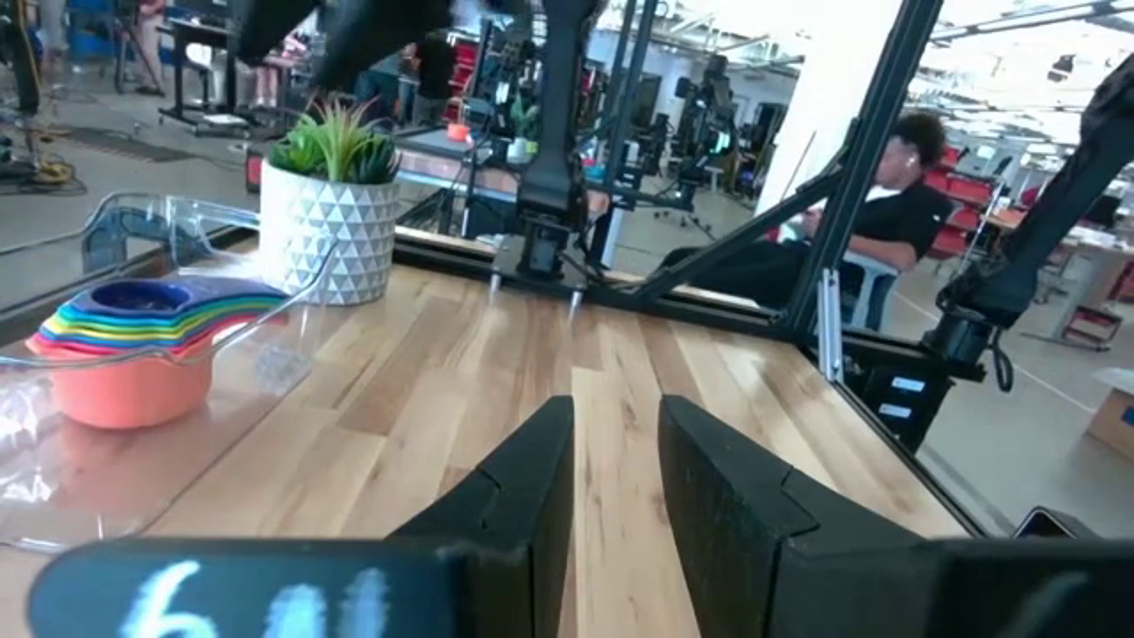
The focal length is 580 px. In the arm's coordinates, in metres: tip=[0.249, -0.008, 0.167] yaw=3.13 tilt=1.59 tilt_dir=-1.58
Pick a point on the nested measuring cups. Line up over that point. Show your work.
Nested measuring cups: pixel (132, 346)
Going straight down, the gripper lands: below the picture
Gap right in the picture ≈ -0.243 m
Gap up in the picture ≈ 0.203 m
Picture right, in the arm's axes = (cos(yaw), sin(yaw)) = (cos(3.13), sin(3.13)) = (-1.000, 0.012)
Picture up, in the arm's axes = (-sin(yaw), cos(yaw)) = (-0.012, -1.000)
Move = gap right · picture right + gap up · picture up = -0.243 · (-1.000, 0.012) + 0.203 · (-0.012, -1.000) = (0.241, -0.206) m
New position = tip + move = (0.249, -0.008) + (0.241, -0.206) = (0.490, -0.214) m
Distance to move = √(0.241² + (-0.206)²) = 0.317 m
Lined up to begin with (within 0.02 m)? 0.317 ≥ 0.02, so no
